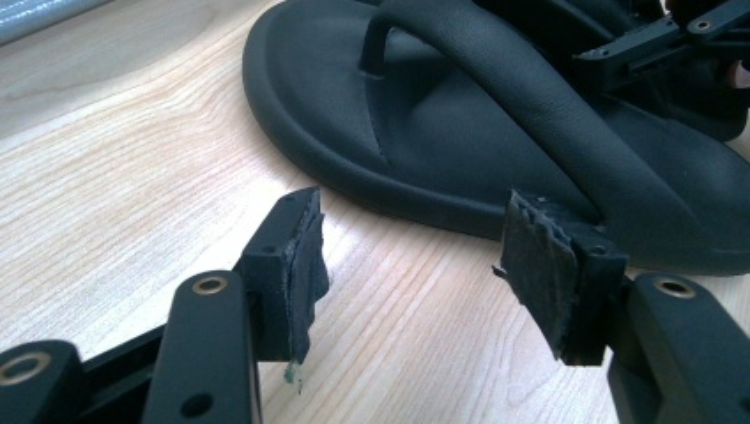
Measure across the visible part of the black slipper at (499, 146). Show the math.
Physical size ≈ 8.1 cm
Edge pixels: (482, 235), (522, 36)
Size in pixels = √((522 − 482)² + (235 − 36)²) = 203 px
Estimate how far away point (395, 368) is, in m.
0.143
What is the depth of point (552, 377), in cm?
15.7
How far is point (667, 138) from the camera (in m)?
0.210
